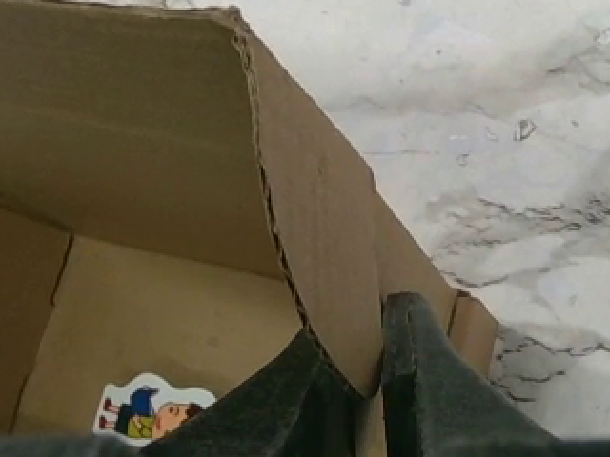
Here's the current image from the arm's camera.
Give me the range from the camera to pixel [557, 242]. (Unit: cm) 24.8
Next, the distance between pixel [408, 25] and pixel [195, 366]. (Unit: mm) 153
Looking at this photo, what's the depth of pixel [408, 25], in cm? 29.2
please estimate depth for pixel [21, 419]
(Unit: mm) 307
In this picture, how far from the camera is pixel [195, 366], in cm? 28.3
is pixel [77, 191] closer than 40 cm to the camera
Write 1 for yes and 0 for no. 1
